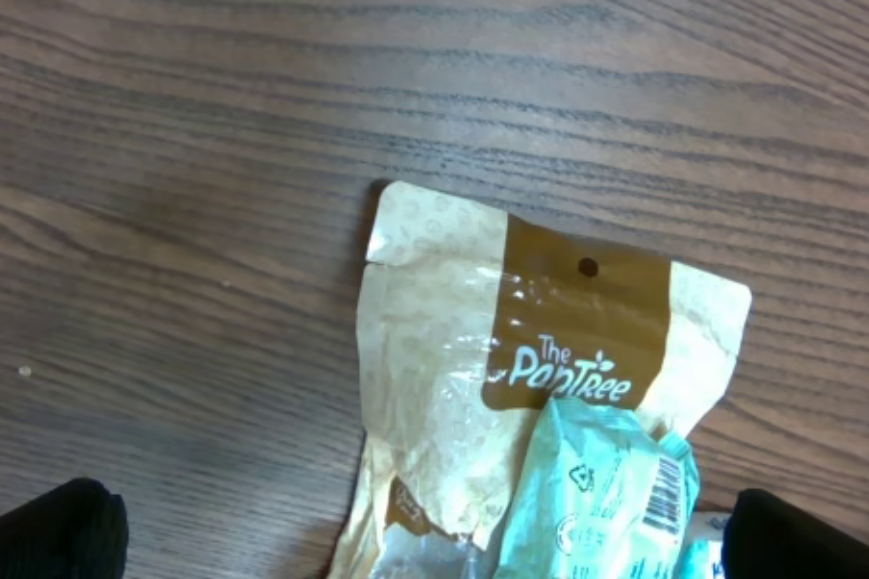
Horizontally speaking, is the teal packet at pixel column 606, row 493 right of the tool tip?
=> yep
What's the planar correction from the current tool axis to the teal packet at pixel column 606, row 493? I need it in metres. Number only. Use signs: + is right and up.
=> 0.06, -0.07
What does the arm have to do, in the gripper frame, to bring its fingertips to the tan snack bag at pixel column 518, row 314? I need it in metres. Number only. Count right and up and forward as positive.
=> 0.03, -0.02, 0.11
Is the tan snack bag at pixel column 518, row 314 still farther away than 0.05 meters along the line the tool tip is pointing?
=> yep
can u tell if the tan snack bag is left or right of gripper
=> right
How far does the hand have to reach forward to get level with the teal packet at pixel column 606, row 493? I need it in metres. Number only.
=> 0.08
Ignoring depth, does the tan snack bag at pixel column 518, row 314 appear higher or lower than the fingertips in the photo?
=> higher
